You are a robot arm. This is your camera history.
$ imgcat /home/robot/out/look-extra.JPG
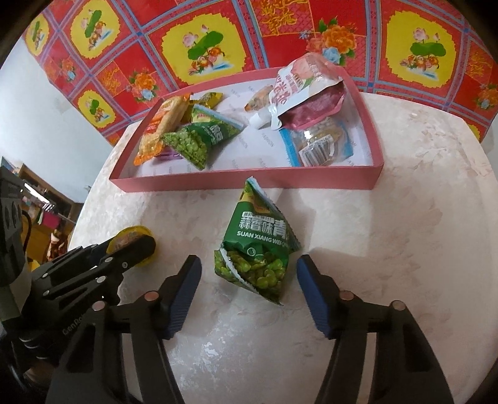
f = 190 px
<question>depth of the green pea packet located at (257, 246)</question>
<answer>~10.2 centimetres</answer>
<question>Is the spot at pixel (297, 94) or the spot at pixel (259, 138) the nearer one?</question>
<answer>the spot at pixel (297, 94)</answer>
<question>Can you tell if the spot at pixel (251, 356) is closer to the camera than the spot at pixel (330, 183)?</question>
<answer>yes</answer>
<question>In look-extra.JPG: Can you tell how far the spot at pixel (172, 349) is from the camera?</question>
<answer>~11.5 centimetres</answer>
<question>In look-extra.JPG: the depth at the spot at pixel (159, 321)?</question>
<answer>~6.3 centimetres</answer>
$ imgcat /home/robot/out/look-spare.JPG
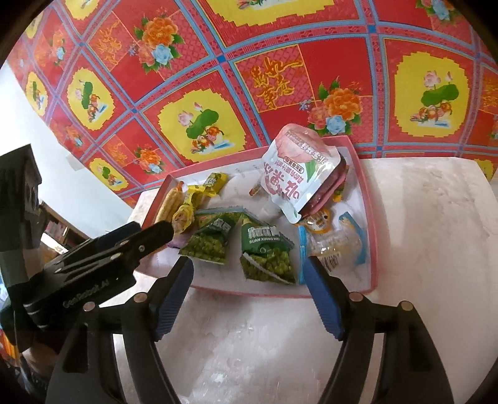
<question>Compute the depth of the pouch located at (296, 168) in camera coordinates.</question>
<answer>~15.7 centimetres</answer>
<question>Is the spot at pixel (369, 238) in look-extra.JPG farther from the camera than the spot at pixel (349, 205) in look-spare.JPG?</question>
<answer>no</answer>
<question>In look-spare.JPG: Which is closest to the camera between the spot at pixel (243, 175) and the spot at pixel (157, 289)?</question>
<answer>the spot at pixel (157, 289)</answer>
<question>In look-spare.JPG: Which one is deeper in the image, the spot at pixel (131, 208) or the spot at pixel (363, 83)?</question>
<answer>the spot at pixel (131, 208)</answer>
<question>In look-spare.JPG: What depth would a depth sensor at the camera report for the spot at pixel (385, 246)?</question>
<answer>~13.9 centimetres</answer>
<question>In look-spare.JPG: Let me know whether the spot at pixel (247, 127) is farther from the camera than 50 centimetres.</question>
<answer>no</answer>
